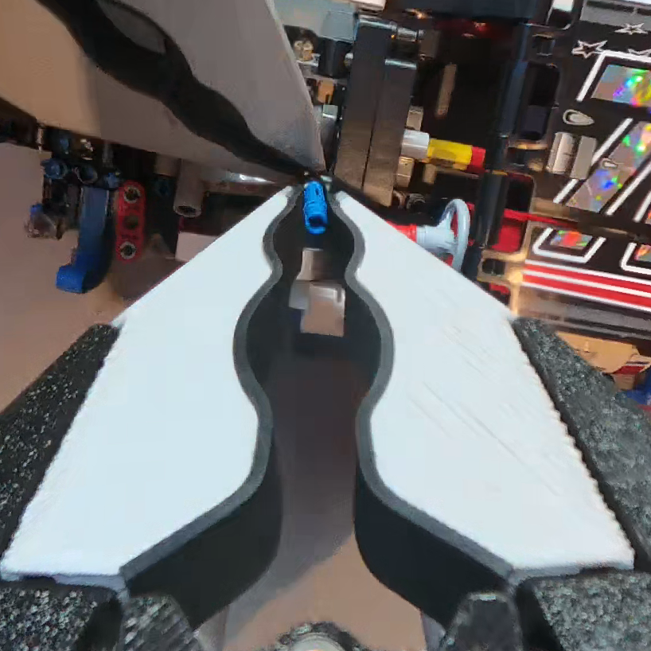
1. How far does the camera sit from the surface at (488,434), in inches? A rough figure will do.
Maybe 3 inches.
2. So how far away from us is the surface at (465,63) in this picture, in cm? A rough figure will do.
The surface at (465,63) sits about 16 centimetres away.
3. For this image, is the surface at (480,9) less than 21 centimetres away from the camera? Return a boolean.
true
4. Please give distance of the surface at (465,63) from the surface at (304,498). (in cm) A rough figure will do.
Roughly 16 centimetres.
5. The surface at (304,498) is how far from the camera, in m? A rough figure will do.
Approximately 0.24 metres.
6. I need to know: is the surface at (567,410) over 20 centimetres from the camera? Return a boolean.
false
